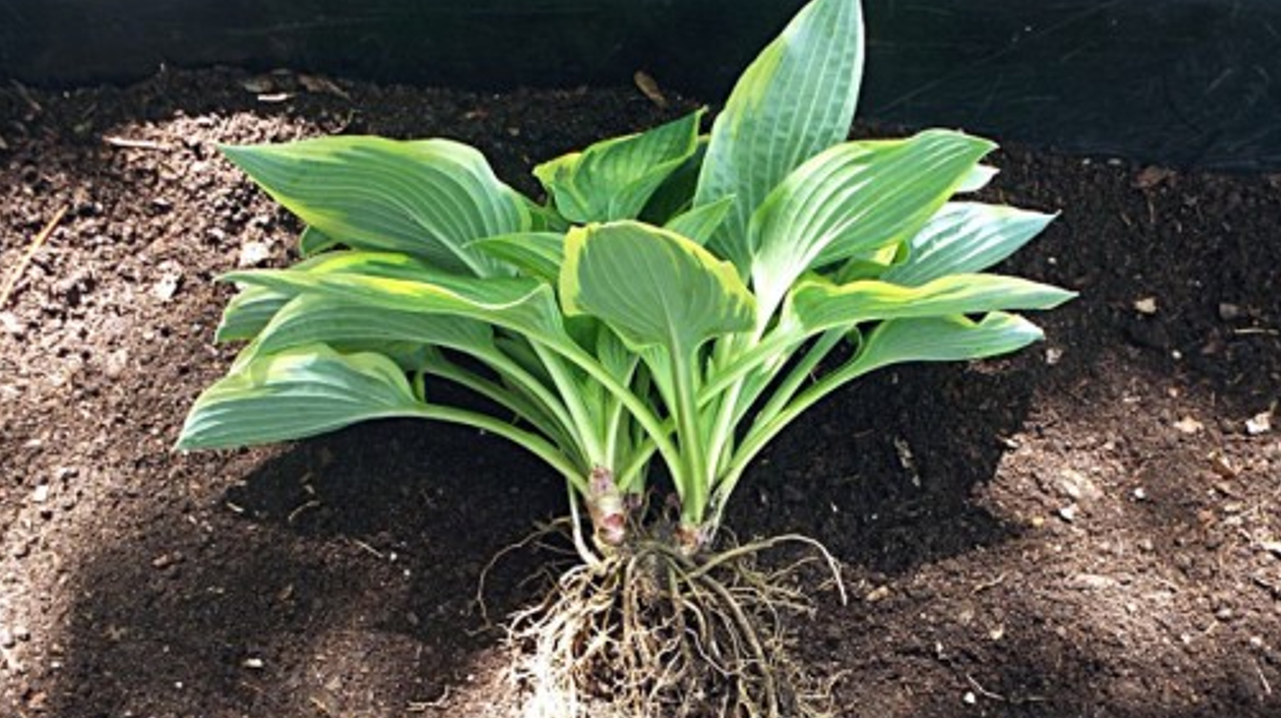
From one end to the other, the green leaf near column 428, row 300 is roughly 14.5 centimeters.
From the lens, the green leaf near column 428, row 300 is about 95.1 centimeters away.
